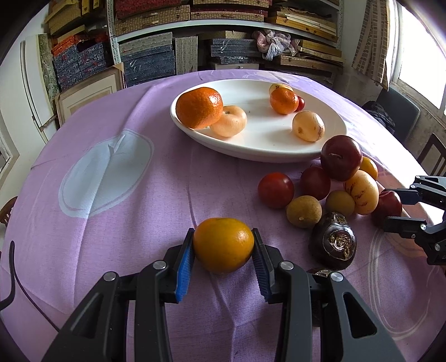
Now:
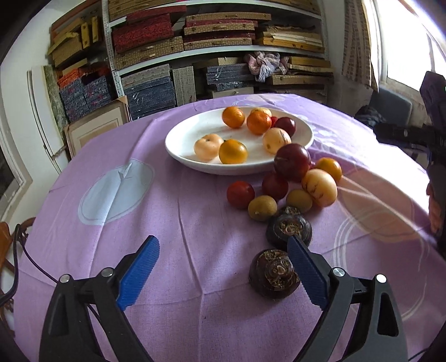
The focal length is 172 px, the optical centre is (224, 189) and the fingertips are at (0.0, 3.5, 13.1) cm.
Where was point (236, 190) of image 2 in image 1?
[273, 185]
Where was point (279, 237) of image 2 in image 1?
[329, 254]
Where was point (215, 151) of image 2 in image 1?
[238, 128]
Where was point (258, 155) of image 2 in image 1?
[289, 141]
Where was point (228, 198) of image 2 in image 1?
[259, 193]
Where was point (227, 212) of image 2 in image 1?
[257, 211]
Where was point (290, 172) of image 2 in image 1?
[340, 172]
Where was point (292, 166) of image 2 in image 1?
[344, 165]
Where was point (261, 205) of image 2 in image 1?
[308, 209]
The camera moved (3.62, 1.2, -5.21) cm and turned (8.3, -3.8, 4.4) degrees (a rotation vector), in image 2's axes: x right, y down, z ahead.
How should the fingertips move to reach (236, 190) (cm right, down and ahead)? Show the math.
Match in image 1: (273, 185)
Lens distortion: small
Corrected for the turn = (273, 185) rotated by (-8.3, 3.8, -4.4) degrees = (286, 206)
Parallax in x = 286 - 236 = 50 px
Pixels from centre = 286 - 224 = 62 px
Depth = (focal length * move right - pixels from centre * move ahead) / parallax = (172 * 3.62 - 62 * (-5.21)) / 50 = (622.64 - (-323.02)) / 50 = 945.66 / 50 = 18.9 cm
Right of the camera = (x - centre x) * depth / focal length = (236 - 224) * 18.9 / 172 = 1.3 cm
Down from the camera = (y - centre y) * depth / focal length = (190 - 189) * 18.9 / 172 = 0.1 cm
Offset = (right, down, depth) - fingertips = (1.3, 0.1, 18.9) - (0.0, 3.5, 13.1) = (1.3, -3.4, 5.8) cm
Is that point where the fingertips would close? no
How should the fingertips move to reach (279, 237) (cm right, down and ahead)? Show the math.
Match in image 1: (329, 254)
Lens distortion: too large to triangulate
Depth by eye ≈ 13.8 cm
Right of the camera ≈ 4.7 cm
Down from the camera ≈ 4.1 cm
Offset = (right, down, depth) - fingertips = (4.7, 4.1, 13.8) - (0.0, 3.5, 13.1) = (4.7, 0.6, 0.7) cm
Is that point where the fingertips would close? maybe
